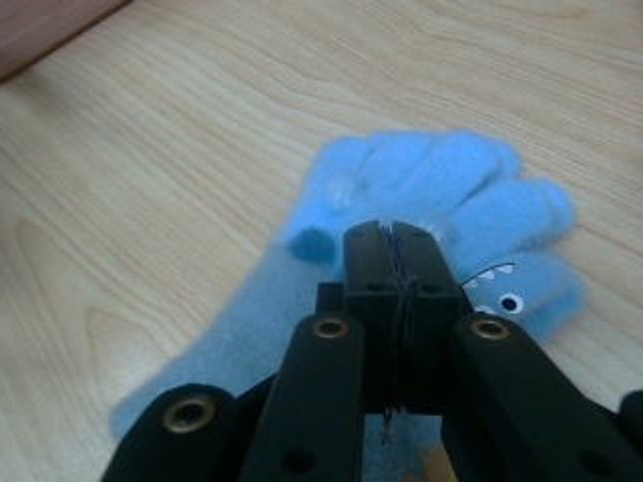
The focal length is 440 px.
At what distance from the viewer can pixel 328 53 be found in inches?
7.86

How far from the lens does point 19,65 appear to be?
0.760 ft

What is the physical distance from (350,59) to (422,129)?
0.178 feet

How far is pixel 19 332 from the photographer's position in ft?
0.51

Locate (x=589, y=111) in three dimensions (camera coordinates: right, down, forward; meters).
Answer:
(0.100, -0.048, 0.156)

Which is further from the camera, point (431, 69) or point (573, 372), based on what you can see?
point (431, 69)

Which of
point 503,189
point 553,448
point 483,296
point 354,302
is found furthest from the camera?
point 503,189

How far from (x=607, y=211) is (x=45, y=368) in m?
0.19

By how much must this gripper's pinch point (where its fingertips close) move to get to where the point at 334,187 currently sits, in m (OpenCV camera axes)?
(-0.010, -0.024, 0.029)

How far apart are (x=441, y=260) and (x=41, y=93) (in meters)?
0.23

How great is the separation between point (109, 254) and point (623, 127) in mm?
192

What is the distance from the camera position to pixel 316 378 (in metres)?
0.06

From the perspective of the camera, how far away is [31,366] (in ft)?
0.48

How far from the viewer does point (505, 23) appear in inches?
7.44

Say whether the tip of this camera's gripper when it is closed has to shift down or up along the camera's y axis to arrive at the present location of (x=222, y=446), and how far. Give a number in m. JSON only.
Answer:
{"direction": "down", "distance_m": 0.018}

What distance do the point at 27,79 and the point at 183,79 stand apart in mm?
90

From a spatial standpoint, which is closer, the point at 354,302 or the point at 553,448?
the point at 553,448

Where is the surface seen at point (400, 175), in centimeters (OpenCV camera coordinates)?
(2.5, -2.1, 13.8)

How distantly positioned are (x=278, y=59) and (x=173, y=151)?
6.5cm

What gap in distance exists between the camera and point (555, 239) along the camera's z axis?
0.13 metres

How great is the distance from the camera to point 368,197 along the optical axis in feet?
0.44

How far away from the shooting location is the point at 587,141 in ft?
0.49

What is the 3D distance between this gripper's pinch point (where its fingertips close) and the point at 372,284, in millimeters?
31

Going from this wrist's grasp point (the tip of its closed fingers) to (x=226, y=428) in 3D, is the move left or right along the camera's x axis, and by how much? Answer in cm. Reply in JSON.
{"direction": "left", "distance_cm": 2.6}

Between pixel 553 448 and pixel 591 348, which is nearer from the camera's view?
pixel 553 448

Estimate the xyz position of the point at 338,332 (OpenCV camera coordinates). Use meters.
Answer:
(0.003, 0.015, 0.072)

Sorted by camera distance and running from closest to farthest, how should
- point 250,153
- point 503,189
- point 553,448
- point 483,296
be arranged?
point 553,448 < point 483,296 < point 503,189 < point 250,153
